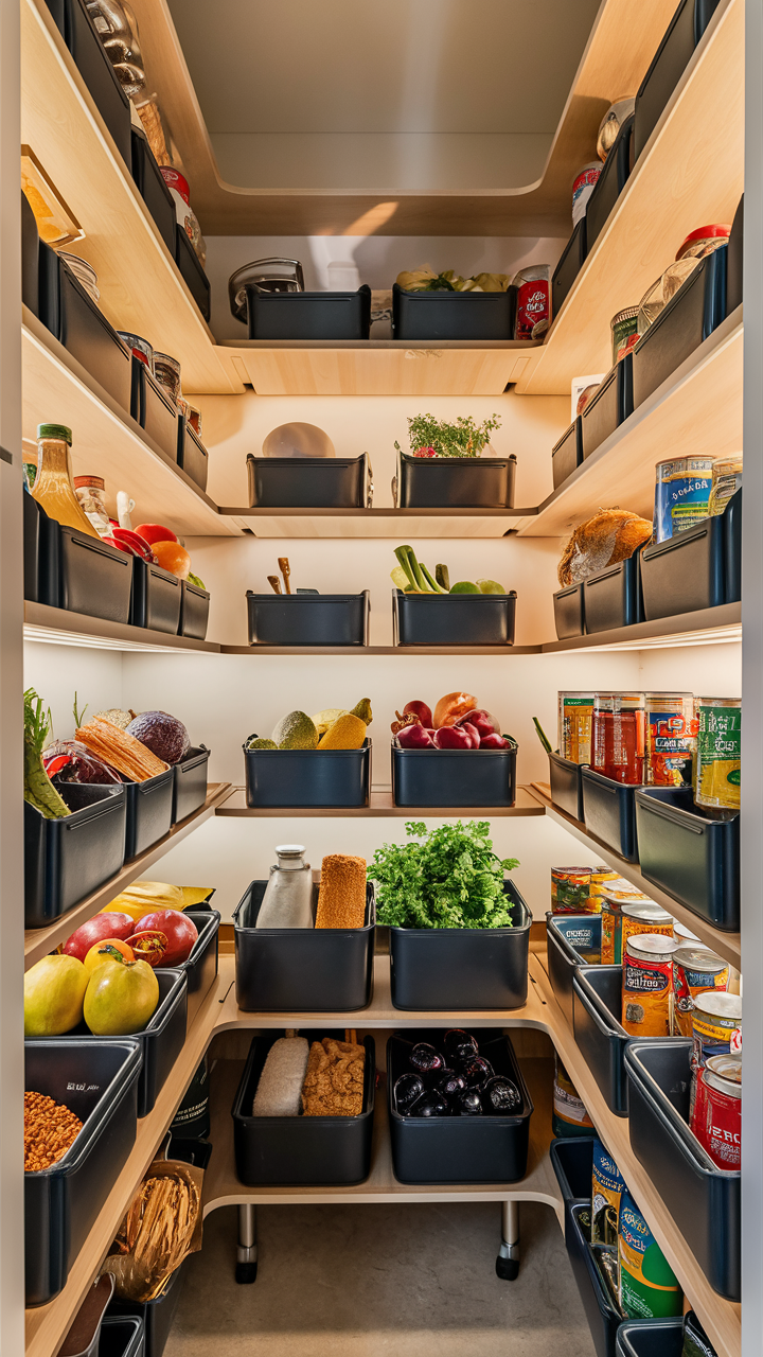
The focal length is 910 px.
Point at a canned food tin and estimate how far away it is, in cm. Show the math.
Pixel: (720, 1110)
Endpoints: (717, 1056), (721, 1167)
Apparent span = sqrt((721 - 717)**2 + (1167 - 1056)**2) = 111 px
Physical span ~ 10.4 cm
Depth = focal length * physical span / apparent span = 910 * 10.4 / 111 = 85.3 cm
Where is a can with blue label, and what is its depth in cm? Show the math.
Pixel: (680, 494)
Endpoints: (662, 541), (695, 458)
Apparent span = sqrt((695 - 662)**2 + (541 - 458)**2) = 89 px
Physical span ~ 9.5 cm
Depth = focal length * physical span / apparent span = 910 * 9.5 / 89 = 97.1 cm
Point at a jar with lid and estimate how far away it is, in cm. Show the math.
Pixel: (58, 479)
Endpoints: (43, 425), (77, 531)
Apparent span = sqrt((77 - 43)**2 + (531 - 425)**2) = 111 px
Physical span ~ 11.7 cm
Depth = focal length * physical span / apparent span = 910 * 11.7 / 111 = 95.9 cm
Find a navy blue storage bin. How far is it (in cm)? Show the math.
Pixel: (685, 1159)
Endpoints: (638, 1040), (733, 1298)
Apparent span = sqrt((733 - 638)**2 + (1298 - 1040)**2) = 275 px
Physical span ~ 25.9 cm
Depth = focal length * physical span / apparent span = 910 * 25.9 / 275 = 85.7 cm
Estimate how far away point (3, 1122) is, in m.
0.744
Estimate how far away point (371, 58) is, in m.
1.674
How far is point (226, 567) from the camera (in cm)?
182.2
